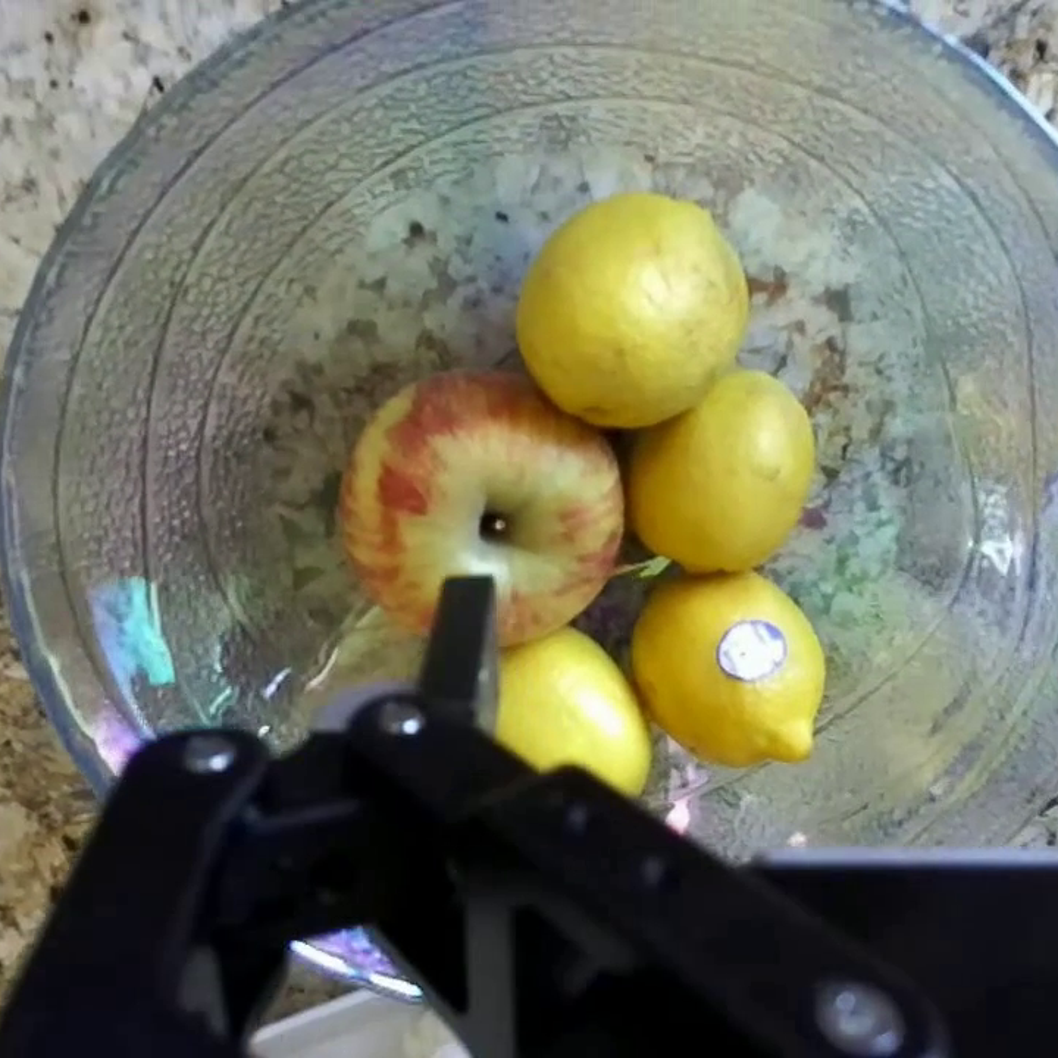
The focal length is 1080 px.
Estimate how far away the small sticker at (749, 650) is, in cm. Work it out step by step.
True size: about 2.2 cm
Endpoints: (716, 650), (788, 650)
Size in the image = 788 - 716 = 72 px
Distance from the camera = focal length * true size / size in the image = 1080 * 2.2 / 72 = 33.0 cm
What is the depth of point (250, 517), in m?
0.37
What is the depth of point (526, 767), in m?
0.10
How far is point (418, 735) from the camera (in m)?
0.11
